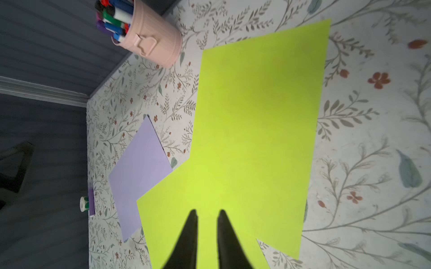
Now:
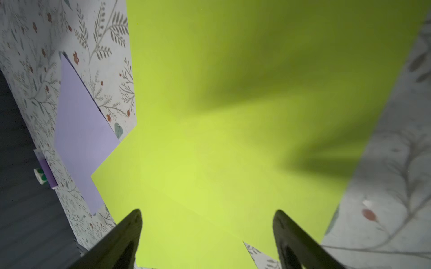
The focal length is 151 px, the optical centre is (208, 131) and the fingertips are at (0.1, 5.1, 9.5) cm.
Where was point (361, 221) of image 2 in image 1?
[319, 208]
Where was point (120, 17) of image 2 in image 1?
[191, 102]
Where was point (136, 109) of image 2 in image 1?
[190, 149]
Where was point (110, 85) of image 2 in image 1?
[175, 135]
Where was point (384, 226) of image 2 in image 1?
[329, 210]
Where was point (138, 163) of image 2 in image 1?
[183, 185]
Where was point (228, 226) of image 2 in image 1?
[246, 227]
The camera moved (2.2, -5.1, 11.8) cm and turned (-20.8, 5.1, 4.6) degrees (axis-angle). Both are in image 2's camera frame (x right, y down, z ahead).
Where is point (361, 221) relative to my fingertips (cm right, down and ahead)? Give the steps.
Same point in image 1: (319, 208)
Lens distortion: small
Corrected for the turn = (319, 208) rotated by (20.8, -5.1, -4.6) degrees = (293, 138)
Disparity in y = 138 - 221 = -83 px
Pixels from centre = 138 - 131 = 7 px
Depth = (focal length · move down - pixels from centre · move ahead) / disparity = (151 · (-5.1) - 7 · 11.8) / (-83) = (-770.1 - 82.6) / (-83) = -852.7 / (-83) = 10.3 cm
Right of the camera ≈ 10.4 cm
Down from the camera ≈ 5.7 cm
From the fingertips = (right, down, depth) - fingertips = (10.4, 5.7, 10.3) - (0.1, 5.1, 9.5) = (10.3, 0.6, 0.8) cm
Between the fingers? no
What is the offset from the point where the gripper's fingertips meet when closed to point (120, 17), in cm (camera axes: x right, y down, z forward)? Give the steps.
Same point in image 1: (191, 102)
Lens distortion: small
Corrected for the turn = (191, 102) rotated by (20.8, -5.1, -4.6) degrees = (168, 39)
Disparity in x = 168 - 120 = 48 px
Pixels from centre = 168 - 208 = -40 px
Depth = (focal length · move right - pixels from centre · move ahead) / disparity = (151 · 2.2 - (-40) · 11.8) / 48 = (332.2 - (-472)) / 48 = 804.2 / 48 = 16.8 cm
Right of the camera ≈ -9.8 cm
Down from the camera ≈ -11.9 cm
From the fingertips = (right, down, depth) - fingertips = (-9.8, -11.9, 16.8) - (0.1, 5.1, 9.5) = (-9.9, -17.0, 7.3) cm
Between the fingers? no
